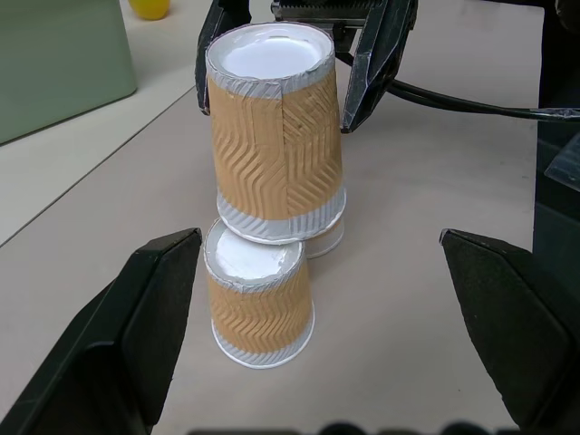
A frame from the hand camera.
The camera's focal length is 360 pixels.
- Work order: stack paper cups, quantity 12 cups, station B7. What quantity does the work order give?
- 12 cups
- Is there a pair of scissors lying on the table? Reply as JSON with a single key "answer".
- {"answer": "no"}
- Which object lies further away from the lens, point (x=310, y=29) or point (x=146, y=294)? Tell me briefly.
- point (x=310, y=29)
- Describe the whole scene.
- Brown cups with a wavy pattern and white rims are stacked upside down on a pale grey table, with one cup resting above the others. Another black gripper reaches in from the top near the upper cup, while dark gripper fingers frame the view on the left and right. A green object and part of something yellow are visible at the upper left.
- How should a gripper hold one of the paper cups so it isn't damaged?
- Gently by its sides, without crushing it
